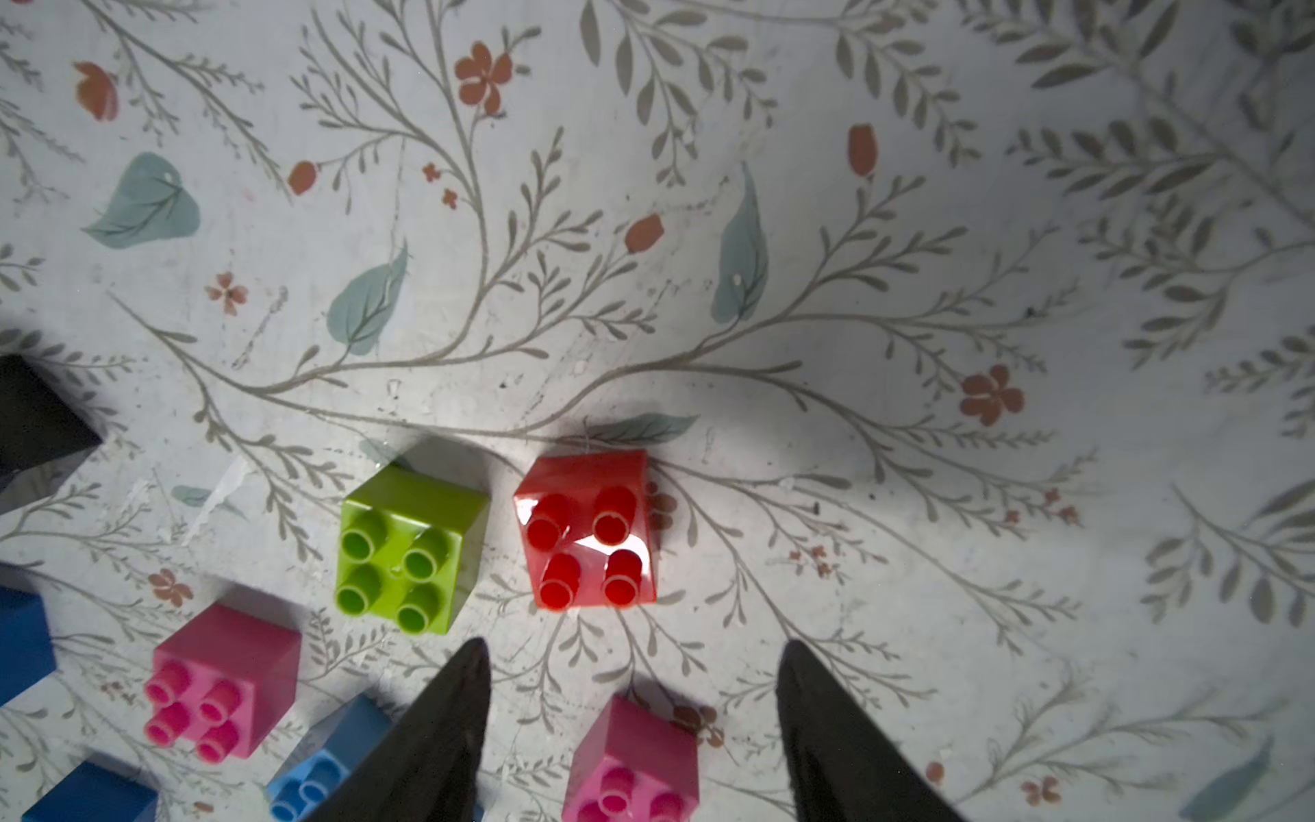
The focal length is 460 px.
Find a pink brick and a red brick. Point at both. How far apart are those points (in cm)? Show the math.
Pink brick: at (633, 761), depth ≈ 13.5 cm
Red brick: at (585, 529), depth ≈ 11.2 cm
Gap across the image ≈ 7.1 cm
Depth gap = 13.5 - 11.2 = 2.3 cm
Distance = √(gap across the image² + depth gap²) = √(7.1² + 2.3²) = 7.5 cm
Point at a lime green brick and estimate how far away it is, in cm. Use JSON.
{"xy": [407, 546], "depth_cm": 11.8}
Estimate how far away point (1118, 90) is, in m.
0.094
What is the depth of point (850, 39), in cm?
9.6
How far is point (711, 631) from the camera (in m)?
0.140
